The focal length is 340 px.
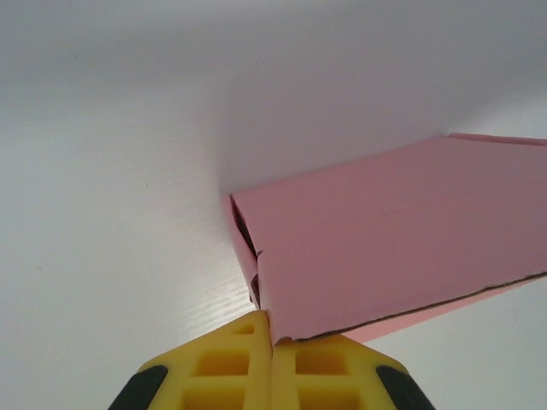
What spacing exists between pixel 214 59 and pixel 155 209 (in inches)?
3.62

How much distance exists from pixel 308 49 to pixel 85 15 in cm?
11.9

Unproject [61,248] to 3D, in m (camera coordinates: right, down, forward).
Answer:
(-0.120, 0.025, 0.190)

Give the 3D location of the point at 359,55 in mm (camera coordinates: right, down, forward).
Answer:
(54, -91, 202)

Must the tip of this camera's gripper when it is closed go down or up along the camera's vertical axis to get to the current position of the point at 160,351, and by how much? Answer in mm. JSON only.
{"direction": "down", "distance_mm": 61}

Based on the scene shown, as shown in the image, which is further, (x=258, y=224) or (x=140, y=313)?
(x=140, y=313)

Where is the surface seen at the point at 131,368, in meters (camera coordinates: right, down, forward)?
(-0.090, 0.105, 0.214)

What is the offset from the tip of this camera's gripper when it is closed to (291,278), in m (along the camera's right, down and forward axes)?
(0.004, -0.014, 0.001)

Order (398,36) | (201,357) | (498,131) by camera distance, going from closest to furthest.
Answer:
(201,357) → (398,36) → (498,131)

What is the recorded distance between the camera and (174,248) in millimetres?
204

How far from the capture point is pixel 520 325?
281 millimetres

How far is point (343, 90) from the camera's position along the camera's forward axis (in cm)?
20.5

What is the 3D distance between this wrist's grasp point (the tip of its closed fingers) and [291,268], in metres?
0.017

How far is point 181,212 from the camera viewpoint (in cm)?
20.0

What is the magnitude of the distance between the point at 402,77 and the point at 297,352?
0.645 ft

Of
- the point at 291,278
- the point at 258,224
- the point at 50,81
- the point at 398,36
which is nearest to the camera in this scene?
the point at 291,278

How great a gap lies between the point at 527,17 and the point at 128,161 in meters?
0.271

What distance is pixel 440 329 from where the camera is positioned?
26.3 cm

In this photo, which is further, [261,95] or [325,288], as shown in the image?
[261,95]

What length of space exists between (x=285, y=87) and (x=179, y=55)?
0.202 feet

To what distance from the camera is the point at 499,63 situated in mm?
224

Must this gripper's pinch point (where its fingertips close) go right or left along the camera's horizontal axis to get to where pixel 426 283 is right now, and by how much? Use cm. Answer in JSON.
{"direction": "right", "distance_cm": 3.7}

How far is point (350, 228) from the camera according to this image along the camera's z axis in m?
0.119

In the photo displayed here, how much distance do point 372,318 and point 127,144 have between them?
16.2 cm

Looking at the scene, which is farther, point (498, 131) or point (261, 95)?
point (498, 131)

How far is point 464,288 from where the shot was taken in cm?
8.0

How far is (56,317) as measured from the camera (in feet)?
0.647
